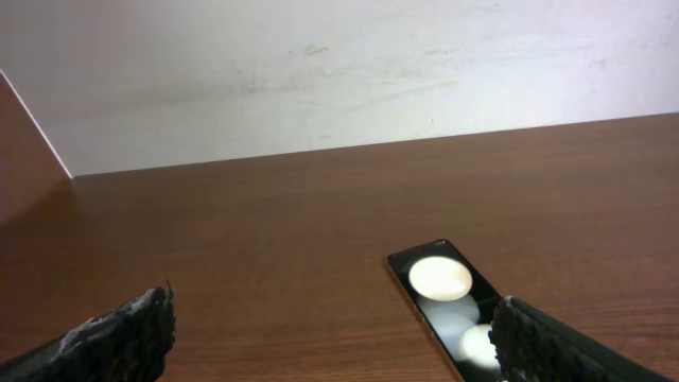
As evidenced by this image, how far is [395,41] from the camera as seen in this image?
540mm

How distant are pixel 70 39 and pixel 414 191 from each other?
1.920 feet

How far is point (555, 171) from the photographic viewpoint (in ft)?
1.55

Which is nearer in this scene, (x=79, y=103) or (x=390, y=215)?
(x=390, y=215)

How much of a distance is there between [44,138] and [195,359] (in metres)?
0.59

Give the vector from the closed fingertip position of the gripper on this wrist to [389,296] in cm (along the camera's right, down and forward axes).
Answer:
(4.7, 6.4, 22.4)

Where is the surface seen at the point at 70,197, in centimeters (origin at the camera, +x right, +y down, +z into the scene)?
(-46.5, 1.1, 58.8)

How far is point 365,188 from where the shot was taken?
1.631 ft

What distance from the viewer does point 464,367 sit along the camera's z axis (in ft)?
0.83

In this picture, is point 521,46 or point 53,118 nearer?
point 521,46

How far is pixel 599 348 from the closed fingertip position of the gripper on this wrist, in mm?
59

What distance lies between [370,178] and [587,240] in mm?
277

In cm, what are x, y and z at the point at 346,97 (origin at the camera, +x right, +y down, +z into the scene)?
(1.0, -16.1, 58.7)

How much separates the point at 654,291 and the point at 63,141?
867mm

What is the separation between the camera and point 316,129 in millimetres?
616

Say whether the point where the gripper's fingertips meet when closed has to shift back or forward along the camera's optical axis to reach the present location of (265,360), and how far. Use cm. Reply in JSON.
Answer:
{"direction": "forward", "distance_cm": 18.3}

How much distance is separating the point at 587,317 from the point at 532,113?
41.9 cm

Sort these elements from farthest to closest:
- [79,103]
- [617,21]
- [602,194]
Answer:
[79,103], [617,21], [602,194]

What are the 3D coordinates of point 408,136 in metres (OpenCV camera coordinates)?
(0.123, -0.100, 0.621)

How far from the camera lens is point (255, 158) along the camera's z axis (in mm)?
637

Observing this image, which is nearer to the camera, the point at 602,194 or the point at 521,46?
the point at 602,194

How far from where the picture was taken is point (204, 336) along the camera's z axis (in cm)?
30.5

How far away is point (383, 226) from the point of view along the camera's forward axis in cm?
41.4

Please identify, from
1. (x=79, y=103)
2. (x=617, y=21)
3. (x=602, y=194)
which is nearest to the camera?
(x=602, y=194)

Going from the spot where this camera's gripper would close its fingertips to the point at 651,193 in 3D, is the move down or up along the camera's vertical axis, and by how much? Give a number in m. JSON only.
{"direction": "up", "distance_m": 0.031}

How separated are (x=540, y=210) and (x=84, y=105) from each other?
73.0 centimetres

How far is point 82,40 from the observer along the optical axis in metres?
0.54
